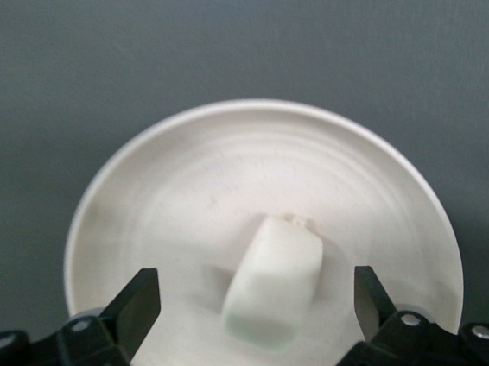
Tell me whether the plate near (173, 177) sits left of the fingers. Yes.
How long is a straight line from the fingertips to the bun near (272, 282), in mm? The gap from the gripper tips to the bun near (272, 282) is around 8 mm.
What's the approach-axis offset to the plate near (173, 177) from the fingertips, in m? The plate near (173, 177) lies ahead of the gripper tips, along the gripper axis, by 0.023 m.
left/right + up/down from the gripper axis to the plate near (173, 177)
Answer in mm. To center the plate near (173, 177) on the tool axis, the gripper moves 47 mm left and 52 mm up.
